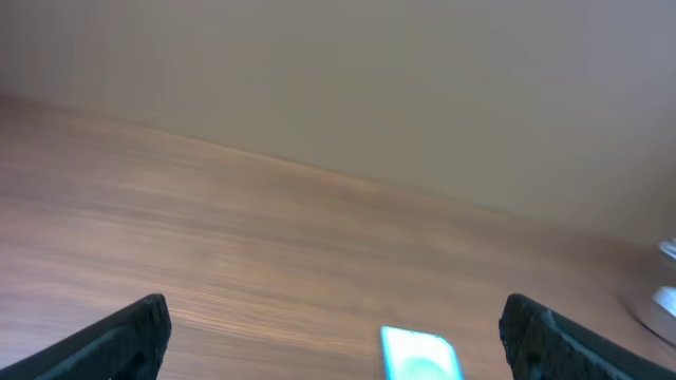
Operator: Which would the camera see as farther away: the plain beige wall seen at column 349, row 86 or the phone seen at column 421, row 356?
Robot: The plain beige wall lies farther out.
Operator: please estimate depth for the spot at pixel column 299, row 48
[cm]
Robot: It's roughly 54.6 centimetres from the lens.
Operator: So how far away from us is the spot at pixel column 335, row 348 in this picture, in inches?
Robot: Looks like 12.0 inches.
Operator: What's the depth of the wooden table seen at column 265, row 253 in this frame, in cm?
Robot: It's 39.1 centimetres away.
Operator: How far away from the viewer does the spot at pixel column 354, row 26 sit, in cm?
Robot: It's roughly 53.4 centimetres from the lens.
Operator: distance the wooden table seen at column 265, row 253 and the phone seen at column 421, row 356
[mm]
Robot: Best guess: 195 millimetres.
